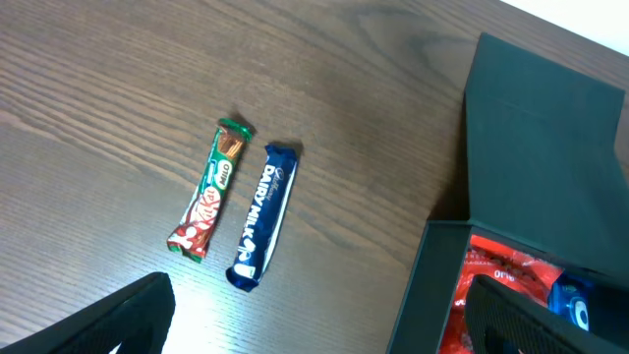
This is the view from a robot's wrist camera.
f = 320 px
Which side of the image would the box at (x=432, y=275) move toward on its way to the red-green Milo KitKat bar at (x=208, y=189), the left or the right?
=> left
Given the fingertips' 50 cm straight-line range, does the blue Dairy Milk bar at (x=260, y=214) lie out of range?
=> No
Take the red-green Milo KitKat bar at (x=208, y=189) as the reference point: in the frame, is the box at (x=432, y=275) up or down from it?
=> down
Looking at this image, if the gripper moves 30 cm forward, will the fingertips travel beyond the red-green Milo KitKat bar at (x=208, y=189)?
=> Yes
